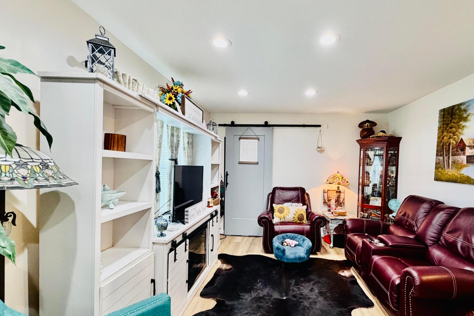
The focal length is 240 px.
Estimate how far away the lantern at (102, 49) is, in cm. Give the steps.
Edges: (100, 25), (101, 74)
Physical size ≈ 28.0 cm
Size in pixels = sqrt((101 - 100)^2 + (74 - 25)^2) = 49 px
Distance = focal length * physical size / size in pixels = 240 * 28.0 / 49 = 137.1 cm
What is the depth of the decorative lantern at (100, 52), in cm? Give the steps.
Edges: (100, 25), (100, 73)
Physical size ≈ 27.7 cm
Size in pixels = 73 - 25 = 48 px
Distance = focal length * physical size / size in pixels = 240 * 27.7 / 48 = 138.5 cm
